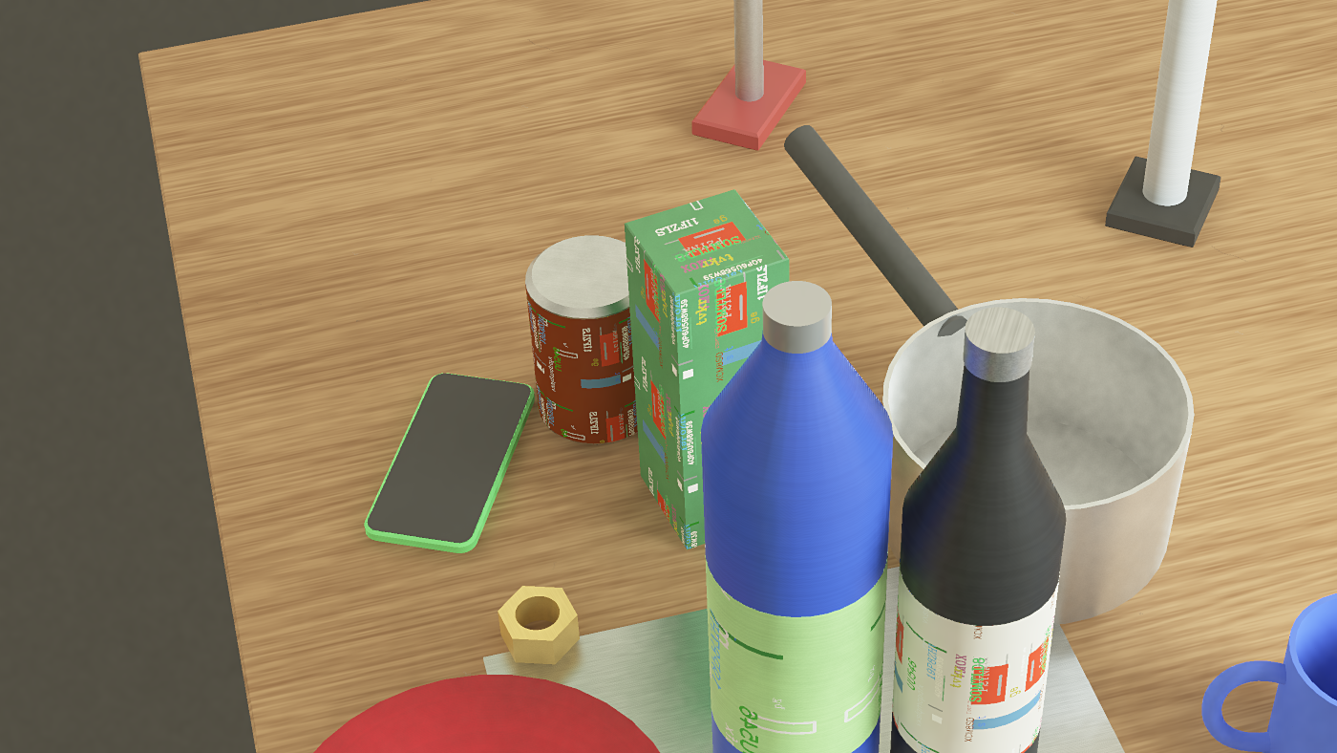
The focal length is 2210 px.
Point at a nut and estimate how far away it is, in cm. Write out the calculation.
Position in the image: (536, 610)
Opposite edges: (499, 624), (578, 624)
Size in pixels = 578 − 499 = 79 px
True size ≈ 4.3 cm
Depth = focal length × true size ÷ size in pixels = 2210 × 4.3 ÷ 79 = 120.3 cm
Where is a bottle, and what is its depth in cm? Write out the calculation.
Position in the image: (796, 540)
Opposite edges: (704, 516), (889, 516)
Size in pixels = 889 − 704 = 185 px
True size ≈ 8.6 cm
Depth = focal length × true size ÷ size in pixels = 2210 × 8.6 ÷ 185 = 102.7 cm
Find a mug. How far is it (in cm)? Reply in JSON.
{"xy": [1297, 696], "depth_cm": 107.9}
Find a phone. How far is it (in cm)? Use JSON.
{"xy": [450, 463], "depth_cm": 132.3}
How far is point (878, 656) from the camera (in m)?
1.09
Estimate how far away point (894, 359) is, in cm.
124.7
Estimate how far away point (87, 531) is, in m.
2.40
